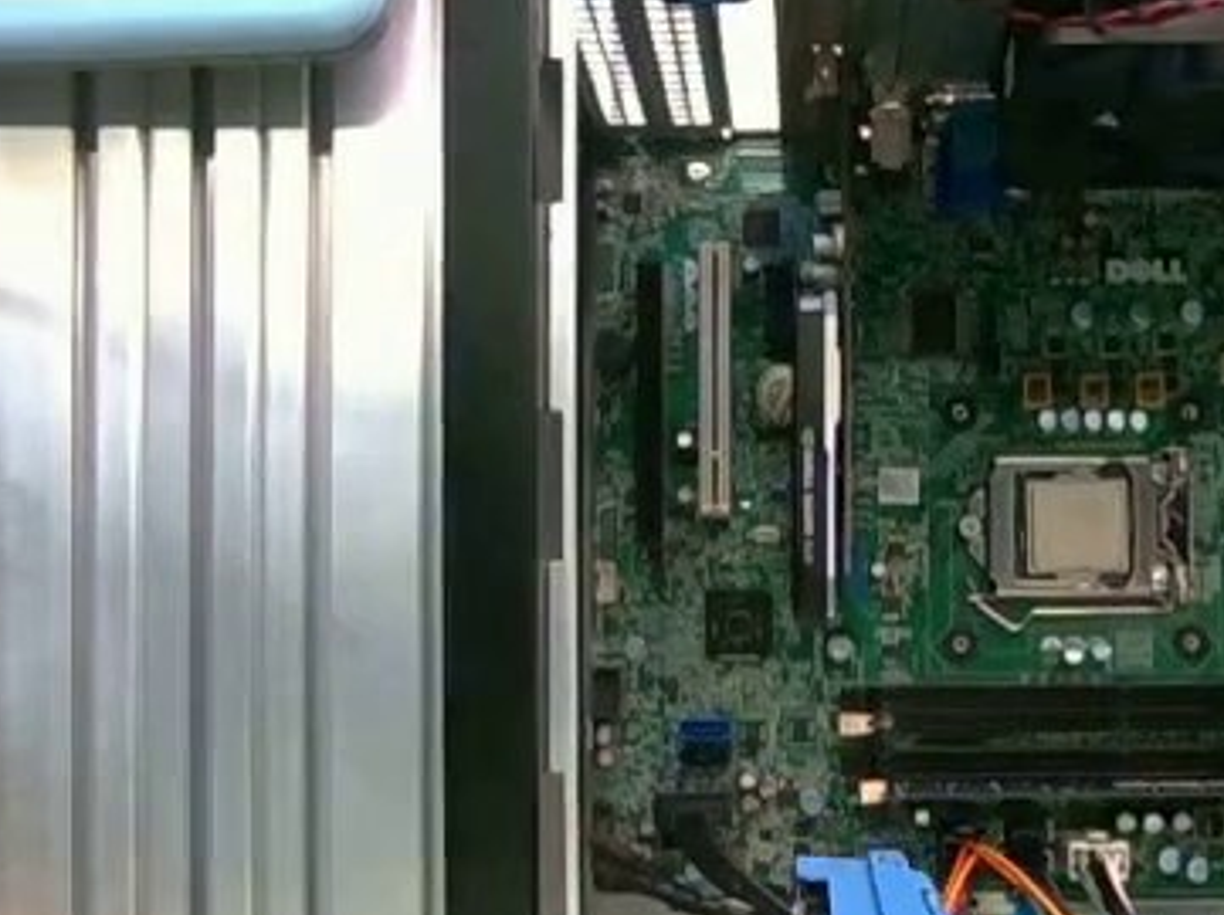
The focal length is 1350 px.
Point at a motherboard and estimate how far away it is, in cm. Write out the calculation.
Position in the image: (968, 540)
Endpoints: (968, 194), (968, 831)
Size in pixels = 831 - 194 = 637 px
True size ~ 20.4 cm
Depth = focal length * true size / size in pixels = 1350 * 20.4 / 637 = 43.2 cm
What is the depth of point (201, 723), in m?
0.451
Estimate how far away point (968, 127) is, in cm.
40.6
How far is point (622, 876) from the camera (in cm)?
39.8
